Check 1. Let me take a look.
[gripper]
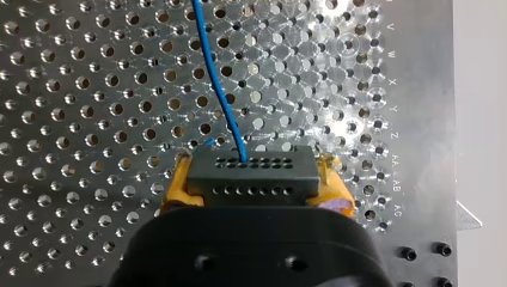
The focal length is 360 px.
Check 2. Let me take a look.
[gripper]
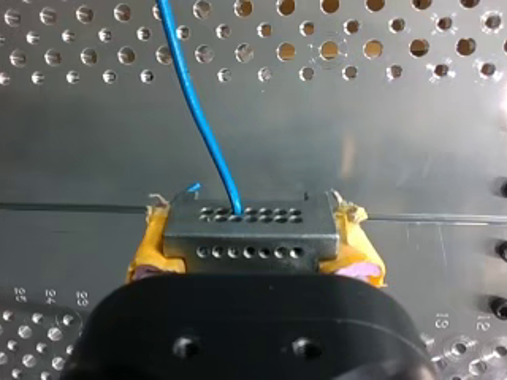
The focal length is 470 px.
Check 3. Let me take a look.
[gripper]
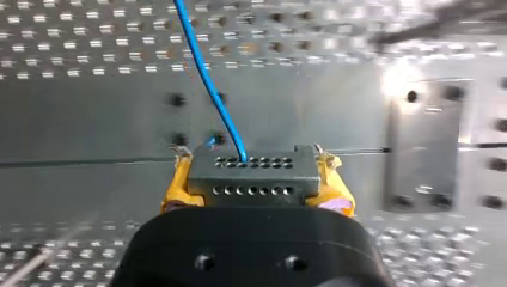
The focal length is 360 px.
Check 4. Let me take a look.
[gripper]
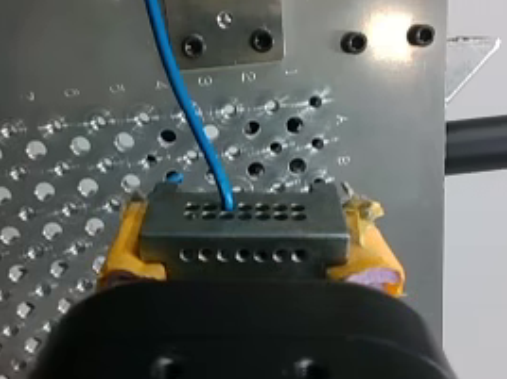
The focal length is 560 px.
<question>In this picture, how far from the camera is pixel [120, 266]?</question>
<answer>Approximately 0.116m</answer>
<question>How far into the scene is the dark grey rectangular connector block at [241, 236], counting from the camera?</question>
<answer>Approximately 0.118m</answer>
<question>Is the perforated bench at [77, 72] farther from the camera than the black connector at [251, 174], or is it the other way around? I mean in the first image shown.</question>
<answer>The perforated bench</answer>
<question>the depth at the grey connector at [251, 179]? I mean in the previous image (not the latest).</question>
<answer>Approximately 0.119m</answer>
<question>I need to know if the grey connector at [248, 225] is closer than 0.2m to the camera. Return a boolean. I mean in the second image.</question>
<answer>True</answer>
